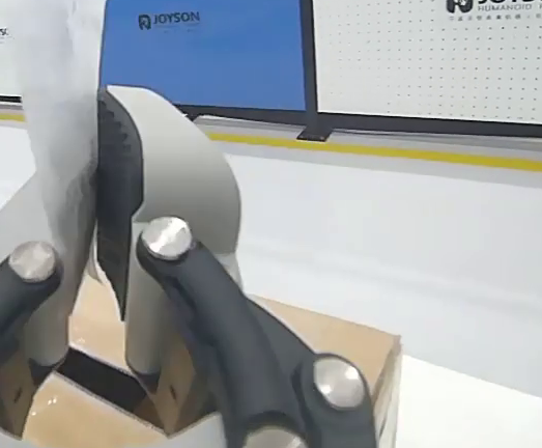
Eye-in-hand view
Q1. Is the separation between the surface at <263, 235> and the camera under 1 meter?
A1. Nope

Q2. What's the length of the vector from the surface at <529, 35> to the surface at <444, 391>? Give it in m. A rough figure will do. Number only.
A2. 1.96

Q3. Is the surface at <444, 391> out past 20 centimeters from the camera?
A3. Yep

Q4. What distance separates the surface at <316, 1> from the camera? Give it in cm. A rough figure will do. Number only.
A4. 224

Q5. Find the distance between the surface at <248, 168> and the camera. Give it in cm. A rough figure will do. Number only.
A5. 223

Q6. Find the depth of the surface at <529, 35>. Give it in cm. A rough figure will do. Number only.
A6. 205

